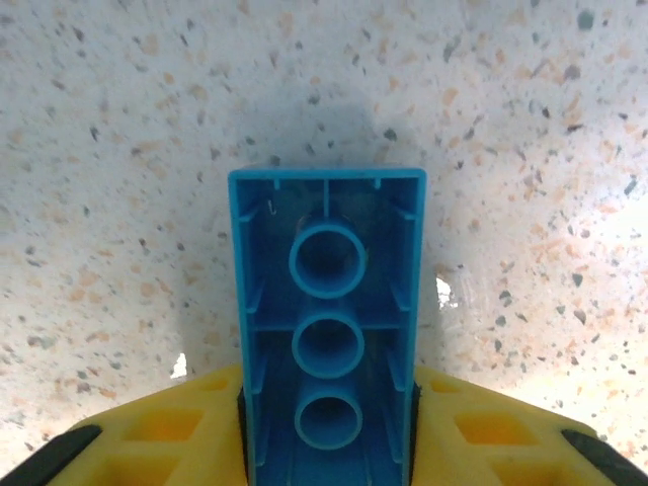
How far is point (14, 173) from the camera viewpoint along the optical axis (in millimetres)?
83

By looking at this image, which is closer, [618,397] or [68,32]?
[68,32]

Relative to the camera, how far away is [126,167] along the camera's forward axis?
0.08m

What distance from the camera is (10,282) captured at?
0.290 ft

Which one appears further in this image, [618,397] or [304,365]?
[618,397]

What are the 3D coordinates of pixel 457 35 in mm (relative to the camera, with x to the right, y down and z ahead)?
(28, -43, 81)

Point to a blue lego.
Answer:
[329, 324]

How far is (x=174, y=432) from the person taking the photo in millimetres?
70

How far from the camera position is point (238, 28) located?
0.08 meters

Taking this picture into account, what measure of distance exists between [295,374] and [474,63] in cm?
7.9

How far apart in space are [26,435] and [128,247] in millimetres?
57

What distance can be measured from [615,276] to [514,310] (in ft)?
0.09

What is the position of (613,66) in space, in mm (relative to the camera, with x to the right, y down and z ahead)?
(62, -38, 84)

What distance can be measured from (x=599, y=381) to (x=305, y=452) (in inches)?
3.10

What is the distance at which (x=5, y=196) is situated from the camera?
84 mm

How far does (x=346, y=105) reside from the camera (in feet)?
0.27

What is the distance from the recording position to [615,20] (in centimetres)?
8.2
